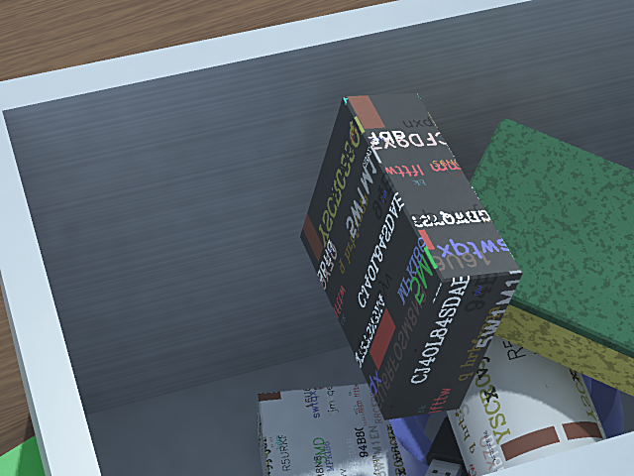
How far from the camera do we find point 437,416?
658 millimetres

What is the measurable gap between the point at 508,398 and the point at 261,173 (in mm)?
130

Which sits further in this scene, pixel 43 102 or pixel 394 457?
pixel 394 457

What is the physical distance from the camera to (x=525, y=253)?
0.497 meters

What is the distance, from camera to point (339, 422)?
0.619m

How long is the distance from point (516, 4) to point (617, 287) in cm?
11.1

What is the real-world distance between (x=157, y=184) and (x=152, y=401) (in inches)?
6.24

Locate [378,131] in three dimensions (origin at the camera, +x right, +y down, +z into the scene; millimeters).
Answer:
(21, -36, 472)

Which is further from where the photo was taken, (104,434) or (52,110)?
(104,434)

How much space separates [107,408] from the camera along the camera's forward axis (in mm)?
649

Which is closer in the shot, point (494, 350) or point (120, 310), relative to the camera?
point (494, 350)

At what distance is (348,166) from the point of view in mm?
483

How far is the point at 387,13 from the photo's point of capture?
508 mm

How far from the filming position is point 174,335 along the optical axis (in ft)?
2.030

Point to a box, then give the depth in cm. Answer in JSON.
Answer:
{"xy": [406, 255], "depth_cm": 44.8}

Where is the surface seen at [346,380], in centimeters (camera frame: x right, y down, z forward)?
(1.4, 6.8, 66.7)

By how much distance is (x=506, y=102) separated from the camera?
1.842ft

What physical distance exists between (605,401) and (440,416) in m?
0.110
